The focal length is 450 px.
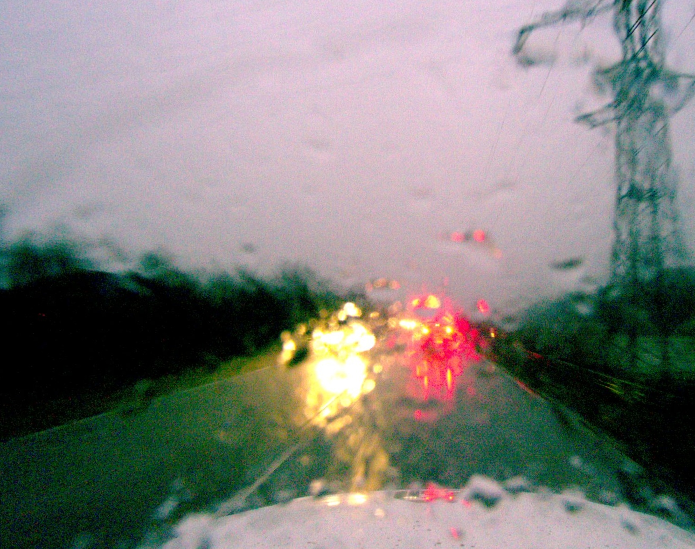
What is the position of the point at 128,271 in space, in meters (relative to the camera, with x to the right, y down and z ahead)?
(-9.02, -0.02, 21.14)

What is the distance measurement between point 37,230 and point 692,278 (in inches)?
751

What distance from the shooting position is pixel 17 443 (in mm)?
6635

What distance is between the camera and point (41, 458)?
18.9 ft

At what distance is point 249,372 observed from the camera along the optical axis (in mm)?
14213

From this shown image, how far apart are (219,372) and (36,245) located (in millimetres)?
7748

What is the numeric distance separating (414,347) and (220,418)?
14.9m

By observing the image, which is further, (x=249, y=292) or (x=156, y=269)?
(x=249, y=292)

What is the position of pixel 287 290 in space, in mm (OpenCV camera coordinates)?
(-4900, 1512, 40504)

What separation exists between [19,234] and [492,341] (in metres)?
18.5

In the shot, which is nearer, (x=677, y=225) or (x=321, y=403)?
(x=321, y=403)

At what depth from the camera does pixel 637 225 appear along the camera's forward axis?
836 inches

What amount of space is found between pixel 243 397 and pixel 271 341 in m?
21.0

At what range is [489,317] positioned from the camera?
25.9 m

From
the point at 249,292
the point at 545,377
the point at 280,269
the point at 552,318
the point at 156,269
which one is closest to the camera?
the point at 545,377

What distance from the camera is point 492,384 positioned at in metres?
20.9

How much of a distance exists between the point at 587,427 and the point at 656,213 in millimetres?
23010

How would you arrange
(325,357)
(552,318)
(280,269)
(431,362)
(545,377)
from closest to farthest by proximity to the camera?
(545,377) → (552,318) → (431,362) → (325,357) → (280,269)

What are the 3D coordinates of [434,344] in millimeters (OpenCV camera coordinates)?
(4177, 3296, 21025)

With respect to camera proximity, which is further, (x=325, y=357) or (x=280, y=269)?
(x=280, y=269)

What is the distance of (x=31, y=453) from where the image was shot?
19.8ft

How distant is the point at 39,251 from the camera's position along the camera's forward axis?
16721 mm

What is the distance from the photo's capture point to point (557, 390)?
28.1 ft
